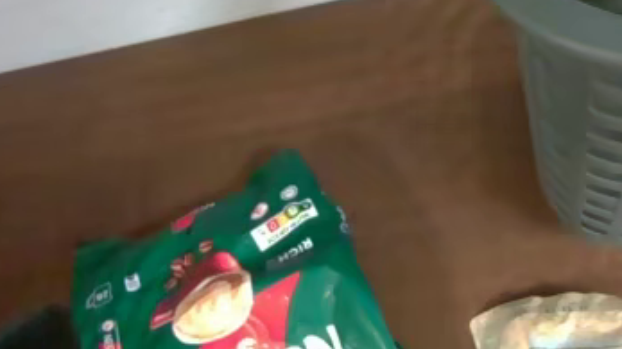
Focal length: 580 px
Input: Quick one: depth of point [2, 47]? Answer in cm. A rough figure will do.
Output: 67 cm
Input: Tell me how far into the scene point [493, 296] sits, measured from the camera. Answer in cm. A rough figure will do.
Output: 42 cm
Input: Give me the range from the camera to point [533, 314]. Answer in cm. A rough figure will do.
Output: 38 cm
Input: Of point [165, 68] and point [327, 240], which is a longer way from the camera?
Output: Point [165, 68]
